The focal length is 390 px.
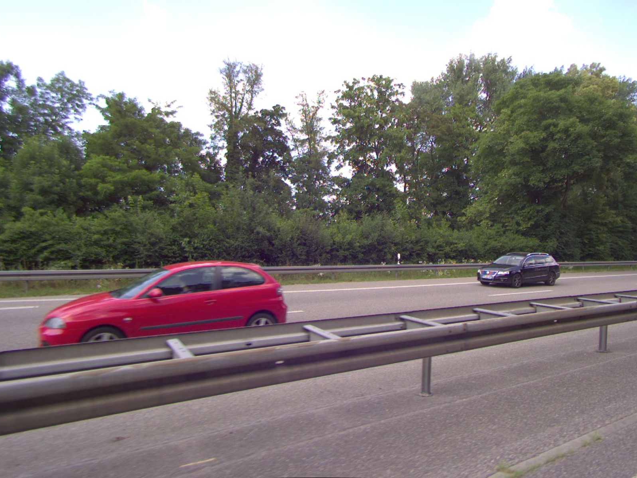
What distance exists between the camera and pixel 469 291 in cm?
1465

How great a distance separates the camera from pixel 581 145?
26935 mm

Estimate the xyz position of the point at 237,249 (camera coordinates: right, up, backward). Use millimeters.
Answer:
(-3812, -458, -18365)

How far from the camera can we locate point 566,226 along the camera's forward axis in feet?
106

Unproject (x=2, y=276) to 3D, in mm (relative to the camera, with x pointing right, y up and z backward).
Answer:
(-10226, -1164, -12773)

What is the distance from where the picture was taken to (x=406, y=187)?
166ft

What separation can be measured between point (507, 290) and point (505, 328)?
11791mm

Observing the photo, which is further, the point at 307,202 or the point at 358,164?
the point at 358,164

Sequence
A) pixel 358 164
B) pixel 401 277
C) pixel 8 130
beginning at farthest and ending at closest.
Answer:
pixel 358 164
pixel 8 130
pixel 401 277

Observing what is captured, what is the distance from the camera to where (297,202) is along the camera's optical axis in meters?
40.8

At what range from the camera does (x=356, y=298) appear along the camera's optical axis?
1266 cm

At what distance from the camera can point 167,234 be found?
16951 millimetres

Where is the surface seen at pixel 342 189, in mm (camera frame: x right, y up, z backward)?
(2690, 5288, -43337)

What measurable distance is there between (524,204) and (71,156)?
34633 mm

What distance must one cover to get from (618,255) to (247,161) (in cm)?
4036

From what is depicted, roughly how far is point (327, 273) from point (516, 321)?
12.5 ft

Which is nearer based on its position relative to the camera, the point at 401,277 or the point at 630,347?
the point at 630,347

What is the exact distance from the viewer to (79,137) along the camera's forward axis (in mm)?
29908

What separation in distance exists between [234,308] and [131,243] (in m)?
11.7

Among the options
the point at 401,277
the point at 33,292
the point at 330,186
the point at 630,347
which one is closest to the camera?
the point at 630,347

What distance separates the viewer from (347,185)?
45323 millimetres

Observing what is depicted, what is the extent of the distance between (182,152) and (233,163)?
8814 mm

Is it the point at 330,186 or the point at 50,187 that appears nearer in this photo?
the point at 50,187
